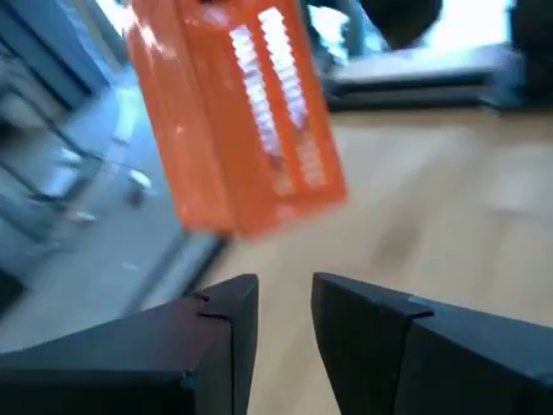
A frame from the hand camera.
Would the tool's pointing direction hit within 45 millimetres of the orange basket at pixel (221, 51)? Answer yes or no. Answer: no
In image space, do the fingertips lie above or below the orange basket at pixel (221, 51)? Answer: The fingertips appear below the orange basket at pixel (221, 51) in the picture.
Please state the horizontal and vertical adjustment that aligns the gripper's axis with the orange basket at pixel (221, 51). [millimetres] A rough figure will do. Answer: You'd move 25 millimetres to the left and 72 millimetres up.
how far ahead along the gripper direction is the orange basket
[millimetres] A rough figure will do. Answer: I'd say 162 millimetres.
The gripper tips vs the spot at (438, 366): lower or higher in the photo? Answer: In the photo, the gripper tips appear higher than the spot at (438, 366).
